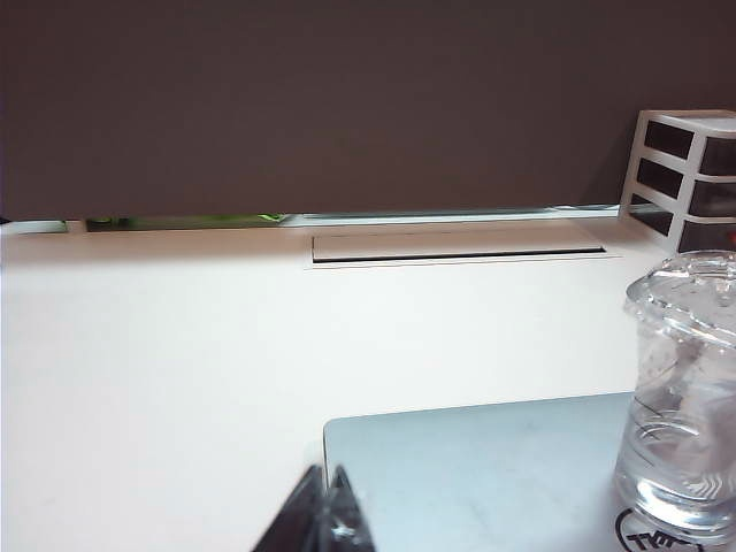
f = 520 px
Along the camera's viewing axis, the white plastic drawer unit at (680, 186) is 633 mm out.
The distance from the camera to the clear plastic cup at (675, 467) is 250 mm.
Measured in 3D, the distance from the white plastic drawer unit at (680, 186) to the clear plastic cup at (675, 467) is 486 mm.
